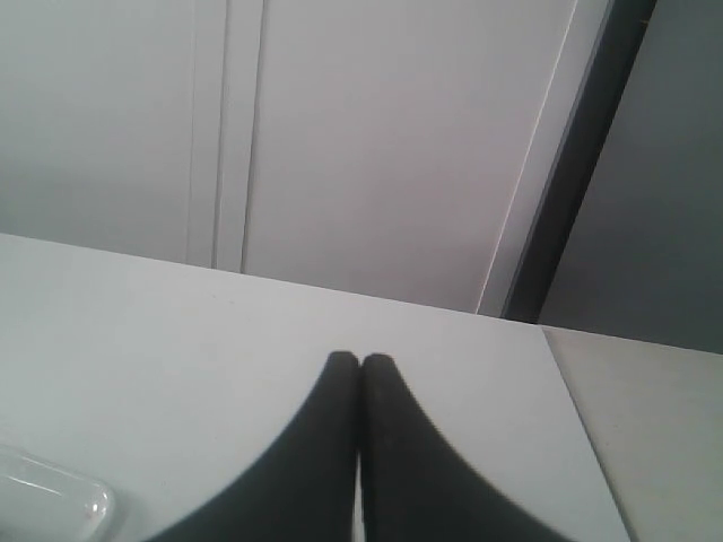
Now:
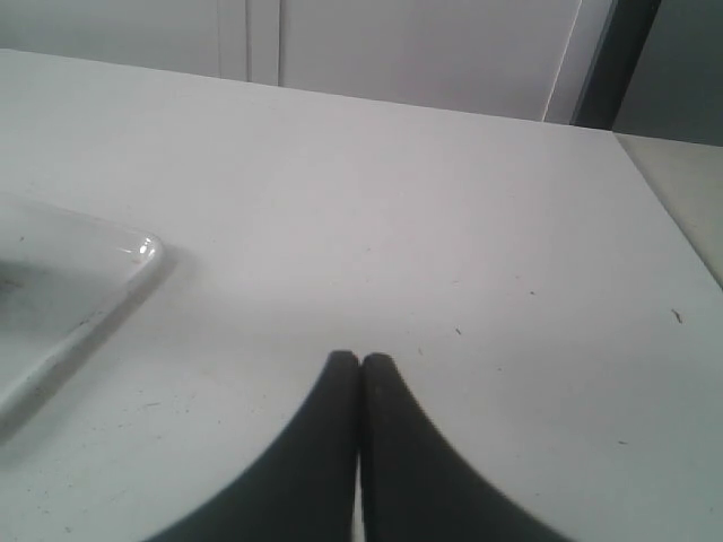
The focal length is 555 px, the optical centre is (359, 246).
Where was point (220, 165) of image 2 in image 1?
[177, 381]
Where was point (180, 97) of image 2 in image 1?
[144, 292]
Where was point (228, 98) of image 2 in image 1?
[190, 291]
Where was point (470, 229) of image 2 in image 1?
hidden
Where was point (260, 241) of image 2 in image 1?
[208, 481]
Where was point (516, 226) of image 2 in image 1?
hidden
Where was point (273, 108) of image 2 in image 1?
[232, 303]
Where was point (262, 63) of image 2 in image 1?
[226, 218]
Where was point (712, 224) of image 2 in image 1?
[621, 436]
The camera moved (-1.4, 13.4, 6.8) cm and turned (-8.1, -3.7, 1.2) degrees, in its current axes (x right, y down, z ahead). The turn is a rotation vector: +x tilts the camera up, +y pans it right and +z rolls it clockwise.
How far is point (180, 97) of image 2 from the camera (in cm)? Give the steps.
In image 1: (144, 292)
Lens distortion: small
Corrected for the turn = (144, 292) rotated by (8.1, 3.7, -1.2) degrees = (185, 217)
Disparity in y = 217 - 97 = 120 px
Pixels from centre = 217 - 246 = -29 px
Depth = (focal length * move down - pixels from centre * move ahead) / disparity = (555 * 13.4 - (-29) * 6.8) / 120 = (7437 - (-197.2)) / 120 = 7634.2 / 120 = 63.6 cm
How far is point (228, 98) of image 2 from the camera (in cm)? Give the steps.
In image 1: (190, 291)
Lens distortion: small
Corrected for the turn = (190, 291) rotated by (8.1, 3.7, -1.2) degrees = (229, 215)
Disparity in y = 215 - 98 = 117 px
Pixels from centre = 215 - 246 = -31 px
Depth = (focal length * move down - pixels from centre * move ahead) / disparity = (555 * 13.4 - (-31) * 6.8) / 117 = (7437 - (-210.8)) / 117 = 7647.8 / 117 = 65.4 cm
